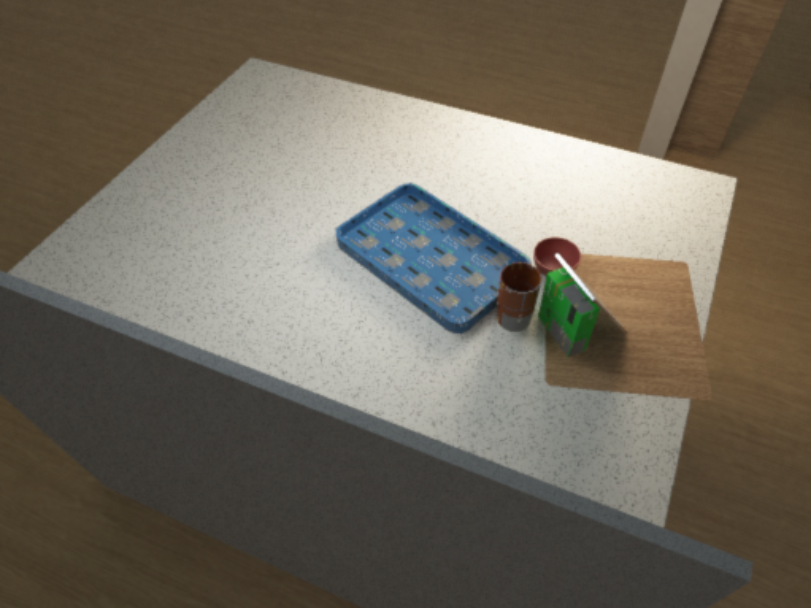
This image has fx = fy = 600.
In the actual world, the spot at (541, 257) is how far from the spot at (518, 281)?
15.3 cm
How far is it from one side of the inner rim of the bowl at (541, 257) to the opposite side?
9.5 cm
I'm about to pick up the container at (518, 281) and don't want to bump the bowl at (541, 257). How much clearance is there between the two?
7.8 cm
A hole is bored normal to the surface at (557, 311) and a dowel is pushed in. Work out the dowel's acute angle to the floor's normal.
90 deg
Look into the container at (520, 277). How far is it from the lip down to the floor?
11.7 cm
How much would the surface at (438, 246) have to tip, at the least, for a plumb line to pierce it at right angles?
0 deg
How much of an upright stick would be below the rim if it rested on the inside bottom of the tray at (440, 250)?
2.6 cm
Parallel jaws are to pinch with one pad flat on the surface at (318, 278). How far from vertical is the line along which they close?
0 deg
